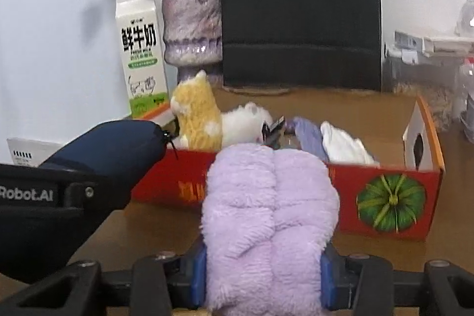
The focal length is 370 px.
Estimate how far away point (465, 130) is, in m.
0.496
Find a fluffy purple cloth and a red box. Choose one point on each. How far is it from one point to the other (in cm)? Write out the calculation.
Fluffy purple cloth: at (271, 206), depth ≈ 12.8 cm
Red box: at (391, 199), depth ≈ 28.4 cm
Gap across the image ≈ 10.3 cm
Depth gap = 28.4 − 12.8 = 15.6 cm
Distance = √(gap across the image² + depth gap²) = √(10.3² + 15.6²) = 18.7 cm
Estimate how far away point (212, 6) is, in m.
0.562
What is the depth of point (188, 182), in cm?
34.2
